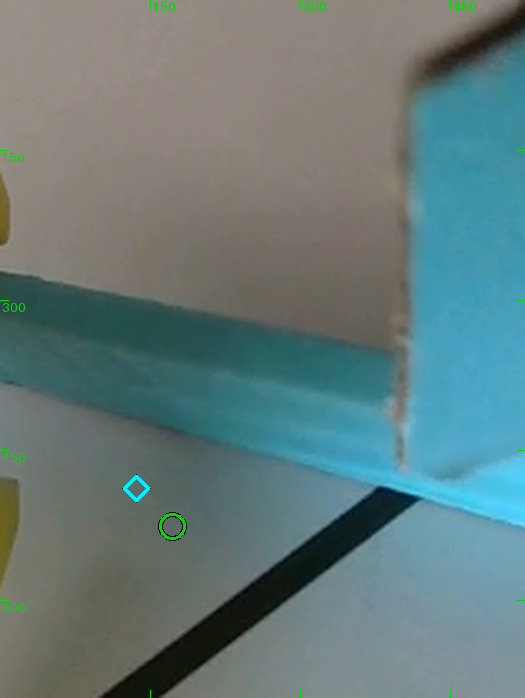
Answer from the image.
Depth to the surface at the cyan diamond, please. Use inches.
4.3 in
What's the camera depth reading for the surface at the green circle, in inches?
4.2 in
